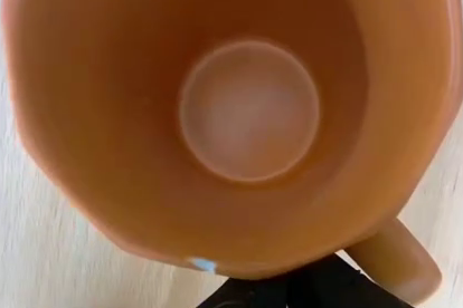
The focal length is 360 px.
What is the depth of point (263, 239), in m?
0.088
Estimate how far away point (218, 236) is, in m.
0.089
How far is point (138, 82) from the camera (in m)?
0.121
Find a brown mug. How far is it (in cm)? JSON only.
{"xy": [238, 99], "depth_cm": 14.9}
